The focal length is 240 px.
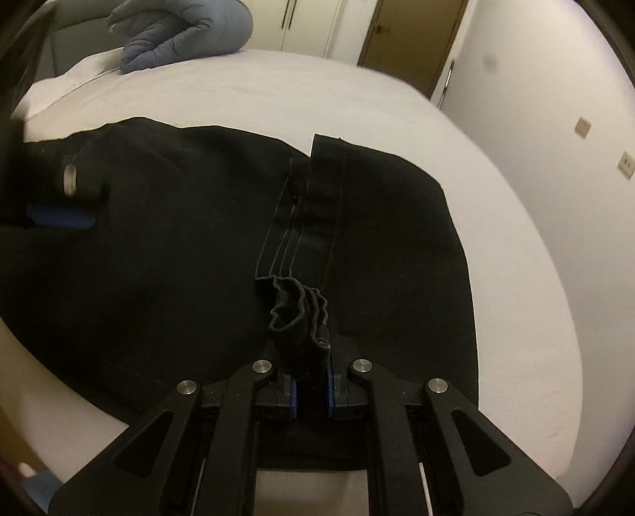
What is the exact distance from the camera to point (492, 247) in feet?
0.843

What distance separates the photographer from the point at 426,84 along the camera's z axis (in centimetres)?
215.0

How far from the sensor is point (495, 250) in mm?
257

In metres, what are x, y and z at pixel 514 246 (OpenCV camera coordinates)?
(0.310, -0.028, 0.278)

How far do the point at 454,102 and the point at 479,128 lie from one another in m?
0.676

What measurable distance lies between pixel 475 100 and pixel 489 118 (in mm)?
371

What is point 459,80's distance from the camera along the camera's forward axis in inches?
76.36

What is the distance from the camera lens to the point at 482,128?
1.752 metres

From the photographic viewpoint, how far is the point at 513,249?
0.271 metres

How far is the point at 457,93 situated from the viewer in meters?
2.040

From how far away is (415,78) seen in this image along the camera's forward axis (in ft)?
6.911

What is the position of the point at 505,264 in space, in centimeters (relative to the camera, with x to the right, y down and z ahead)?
(25.4, -0.1, 24.7)

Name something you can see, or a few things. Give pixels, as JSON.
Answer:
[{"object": "brown door", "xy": [412, 40]}, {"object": "rolled grey-blue duvet", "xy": [186, 33]}, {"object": "bunched leg hems", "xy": [303, 317]}]
